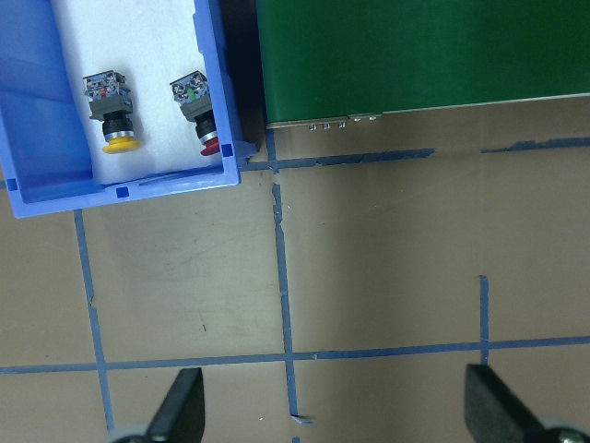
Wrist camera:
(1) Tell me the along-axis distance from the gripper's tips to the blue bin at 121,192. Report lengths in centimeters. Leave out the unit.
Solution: 21.7
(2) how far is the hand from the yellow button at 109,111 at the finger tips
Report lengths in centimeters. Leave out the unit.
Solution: 38.2
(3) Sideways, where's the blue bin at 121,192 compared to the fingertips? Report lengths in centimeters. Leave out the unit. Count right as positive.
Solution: -16.7
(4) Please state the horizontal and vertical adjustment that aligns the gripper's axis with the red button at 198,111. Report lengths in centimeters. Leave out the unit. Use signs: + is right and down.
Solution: (-11.4, -13.8)
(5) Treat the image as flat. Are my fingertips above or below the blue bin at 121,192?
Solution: below
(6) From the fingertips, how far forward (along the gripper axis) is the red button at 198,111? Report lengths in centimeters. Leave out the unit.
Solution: 28.5
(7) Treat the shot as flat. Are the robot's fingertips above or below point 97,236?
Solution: below
